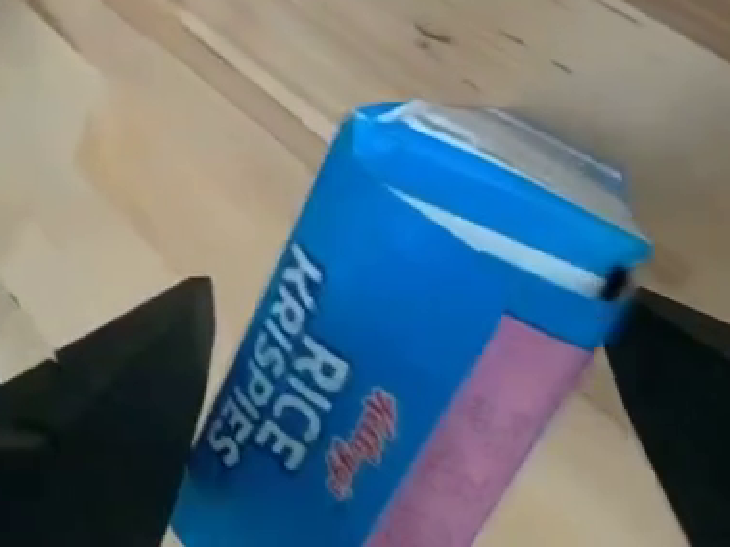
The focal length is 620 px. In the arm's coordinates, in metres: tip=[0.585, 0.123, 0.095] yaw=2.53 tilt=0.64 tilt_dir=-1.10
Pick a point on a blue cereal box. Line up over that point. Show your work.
Blue cereal box: pixel (444, 304)
Where the gripper would land: (422, 309)
Gap right in the picture ≈ 0.016 m
Gap up in the picture ≈ 0.009 m
Picture right, in the arm's axes = (cos(yaw), sin(yaw)) = (cos(2.53), sin(2.53)) = (-0.819, 0.574)
Picture up, in the arm's axes = (-sin(yaw), cos(yaw)) = (-0.574, -0.819)
Move = gap right × picture right + gap up × picture up = 0.016 × (-0.819, 0.574) + 0.009 × (-0.574, -0.819) = (-0.018, 0.002) m
New position = tip + move = (0.585, 0.123) + (-0.018, 0.002) = (0.567, 0.125) m
Length of the move = √((-0.018)² + 0.002²) = 0.018 m
Lined up before moving (within 0.02 m)? 0.018 < 0.02, so yes
